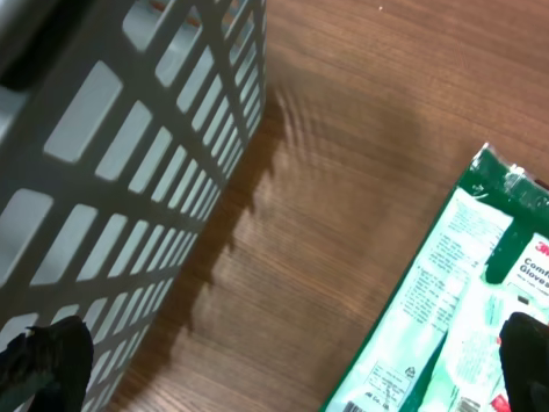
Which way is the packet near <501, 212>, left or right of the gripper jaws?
right
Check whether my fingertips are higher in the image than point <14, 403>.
yes
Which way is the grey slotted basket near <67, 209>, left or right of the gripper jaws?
left
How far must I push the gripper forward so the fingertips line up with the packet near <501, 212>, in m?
0.214 metres
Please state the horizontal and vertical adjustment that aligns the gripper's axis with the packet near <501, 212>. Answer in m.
right: 0.168 metres, down: 0.075 metres
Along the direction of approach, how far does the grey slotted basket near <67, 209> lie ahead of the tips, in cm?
4.2 centimetres
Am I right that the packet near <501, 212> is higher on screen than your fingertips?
yes
